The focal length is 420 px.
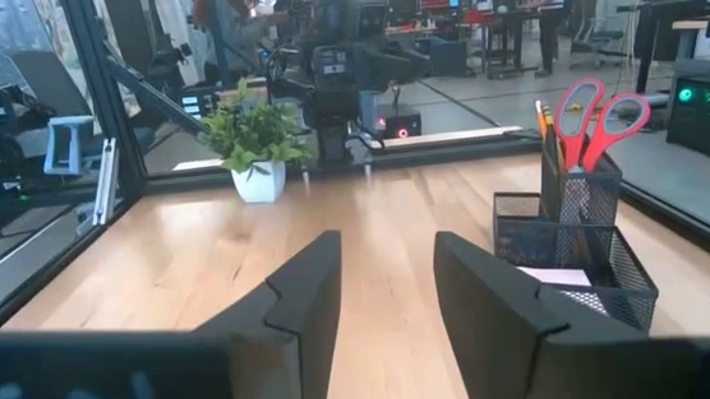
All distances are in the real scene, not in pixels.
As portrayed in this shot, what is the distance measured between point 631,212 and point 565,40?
4358mm

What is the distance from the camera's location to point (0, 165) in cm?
75.6

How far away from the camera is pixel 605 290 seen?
31.4 cm

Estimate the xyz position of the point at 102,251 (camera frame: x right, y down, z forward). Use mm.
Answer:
(-350, 72, 562)

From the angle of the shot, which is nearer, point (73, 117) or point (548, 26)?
point (73, 117)

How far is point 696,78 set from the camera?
114.61 inches

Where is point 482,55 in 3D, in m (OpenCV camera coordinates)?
(1.307, -1.489, 4.243)

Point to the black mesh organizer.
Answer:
(566, 250)

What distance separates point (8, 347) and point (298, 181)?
71.3cm

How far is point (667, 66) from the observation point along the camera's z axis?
3.603 metres

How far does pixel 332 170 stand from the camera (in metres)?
0.730

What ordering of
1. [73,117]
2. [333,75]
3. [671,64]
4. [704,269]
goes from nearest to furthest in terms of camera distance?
[704,269] < [333,75] < [73,117] < [671,64]

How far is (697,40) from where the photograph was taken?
10.515 ft

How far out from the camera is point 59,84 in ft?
8.206

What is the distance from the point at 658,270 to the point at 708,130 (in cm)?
329.5

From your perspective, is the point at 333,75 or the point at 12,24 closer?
the point at 333,75

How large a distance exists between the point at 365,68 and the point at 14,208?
2.373ft

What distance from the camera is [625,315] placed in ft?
1.029
